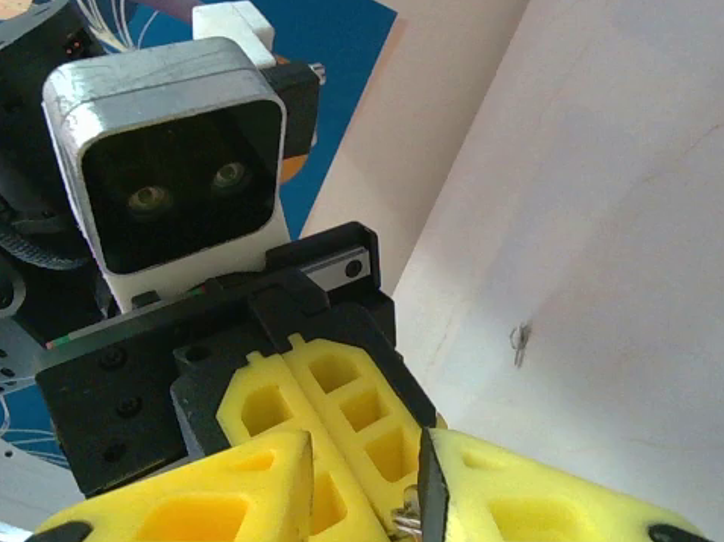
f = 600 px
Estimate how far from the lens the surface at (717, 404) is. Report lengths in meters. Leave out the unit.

0.247

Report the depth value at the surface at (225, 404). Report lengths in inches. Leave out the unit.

5.1

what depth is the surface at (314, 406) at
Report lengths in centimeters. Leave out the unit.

13.3

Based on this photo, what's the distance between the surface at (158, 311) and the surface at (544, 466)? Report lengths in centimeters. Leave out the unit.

10.3

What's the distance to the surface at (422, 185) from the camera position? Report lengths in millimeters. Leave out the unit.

750

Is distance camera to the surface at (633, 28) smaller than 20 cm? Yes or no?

no

